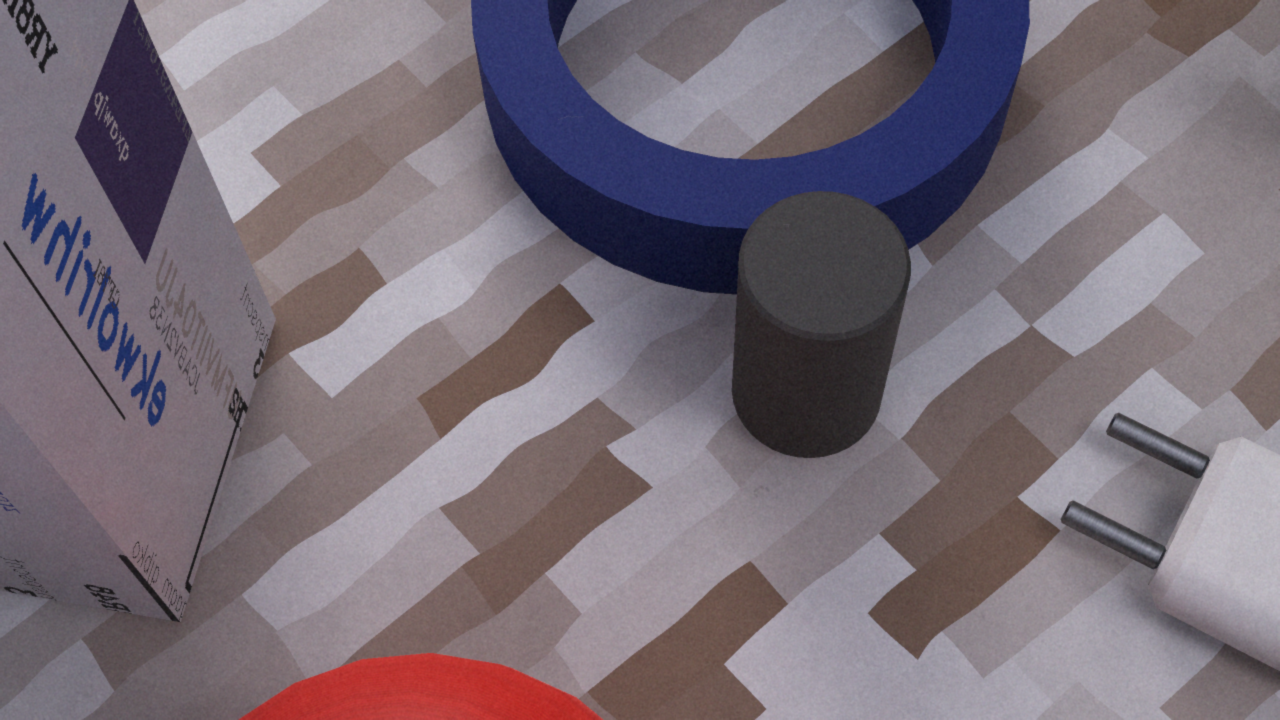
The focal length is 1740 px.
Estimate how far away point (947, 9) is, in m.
0.332
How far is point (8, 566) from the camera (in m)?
0.287
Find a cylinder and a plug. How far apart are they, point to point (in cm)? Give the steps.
Cylinder: pixel (816, 321), depth ≈ 27.0 cm
Plug: pixel (1209, 540), depth ≈ 28.6 cm
Gap in the image plane ≈ 7.5 cm
Depth gap = 28.6 - 27.0 = 1.6 cm
Distance = √(gap in the image plane² + depth gap²) = √(7.5² + 1.6²) = 7.7 cm
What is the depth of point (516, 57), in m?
0.322
